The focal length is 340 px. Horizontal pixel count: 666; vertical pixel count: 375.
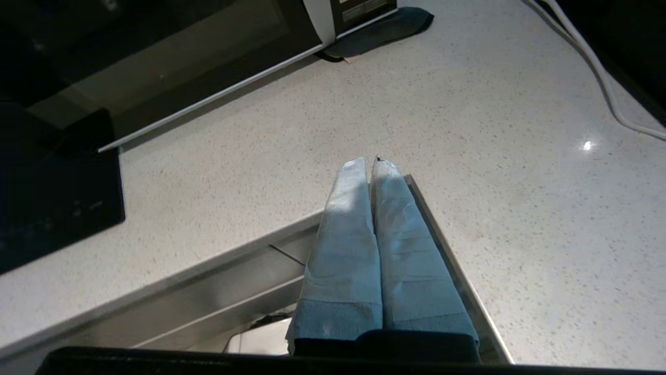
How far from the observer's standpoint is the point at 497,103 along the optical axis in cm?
44.3

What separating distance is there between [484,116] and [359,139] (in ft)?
0.548

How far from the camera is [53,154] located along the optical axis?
0.544 m

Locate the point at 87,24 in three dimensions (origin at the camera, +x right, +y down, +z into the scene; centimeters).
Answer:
(-25.7, -17.1, 34.7)

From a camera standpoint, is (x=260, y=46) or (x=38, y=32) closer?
(x=38, y=32)

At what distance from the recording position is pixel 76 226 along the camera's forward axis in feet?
1.582

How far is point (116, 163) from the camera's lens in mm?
510

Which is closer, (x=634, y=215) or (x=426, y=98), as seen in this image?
(x=634, y=215)

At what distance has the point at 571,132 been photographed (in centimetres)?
41.1

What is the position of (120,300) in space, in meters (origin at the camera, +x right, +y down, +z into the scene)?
(-0.282, 0.150, 0.439)

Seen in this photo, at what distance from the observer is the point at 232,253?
440mm

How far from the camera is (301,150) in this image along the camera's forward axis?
46.9 centimetres

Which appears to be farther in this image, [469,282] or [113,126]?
[113,126]

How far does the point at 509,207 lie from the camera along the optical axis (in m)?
0.391

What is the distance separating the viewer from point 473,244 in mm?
383

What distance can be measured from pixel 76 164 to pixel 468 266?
23.32 inches

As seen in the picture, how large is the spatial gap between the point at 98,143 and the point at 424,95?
471mm

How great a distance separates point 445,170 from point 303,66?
27.2cm

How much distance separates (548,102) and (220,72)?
43.9cm

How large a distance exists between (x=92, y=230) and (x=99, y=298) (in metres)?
0.099

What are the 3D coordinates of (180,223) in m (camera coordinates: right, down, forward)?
(-0.211, 0.050, 0.460)
